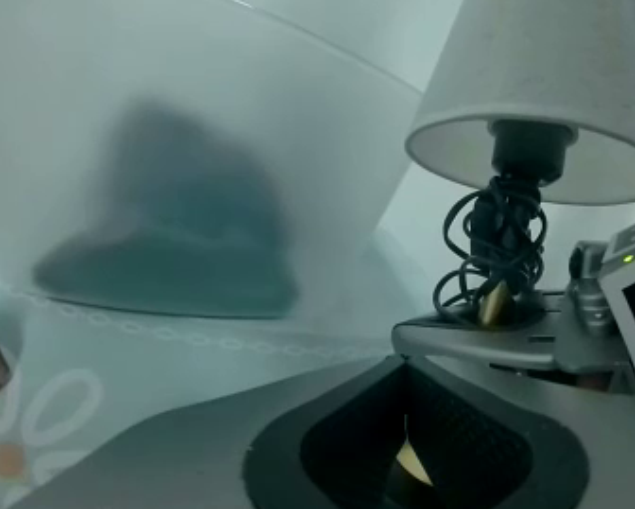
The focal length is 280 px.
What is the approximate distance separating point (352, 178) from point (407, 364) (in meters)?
0.152

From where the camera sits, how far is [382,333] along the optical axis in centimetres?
31.5

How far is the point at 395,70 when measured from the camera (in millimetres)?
404

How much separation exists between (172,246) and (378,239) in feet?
1.274

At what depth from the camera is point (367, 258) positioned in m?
0.450

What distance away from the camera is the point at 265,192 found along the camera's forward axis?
0.648 feet

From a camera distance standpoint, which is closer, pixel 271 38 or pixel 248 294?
pixel 271 38

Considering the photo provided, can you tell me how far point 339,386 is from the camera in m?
0.086

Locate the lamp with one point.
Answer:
(537, 59)

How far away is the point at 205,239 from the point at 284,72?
12.5cm

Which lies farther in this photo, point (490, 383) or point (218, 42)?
point (218, 42)

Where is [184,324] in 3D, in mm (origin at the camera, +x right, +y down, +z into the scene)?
(-114, 61, 246)

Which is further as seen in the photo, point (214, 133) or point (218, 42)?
point (214, 133)

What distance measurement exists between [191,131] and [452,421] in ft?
0.599

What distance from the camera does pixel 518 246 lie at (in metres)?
0.142

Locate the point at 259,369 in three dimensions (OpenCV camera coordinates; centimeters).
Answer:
(-4.9, 9.5, 23.8)

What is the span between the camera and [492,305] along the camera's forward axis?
15.3cm

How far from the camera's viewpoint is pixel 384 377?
9.3 centimetres
